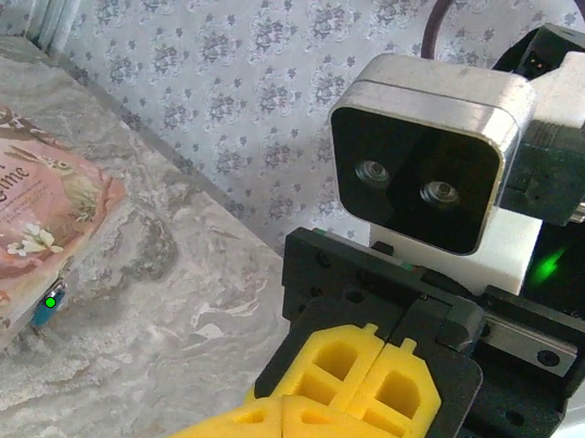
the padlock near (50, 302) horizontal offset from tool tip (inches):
7 left
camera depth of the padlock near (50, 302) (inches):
13
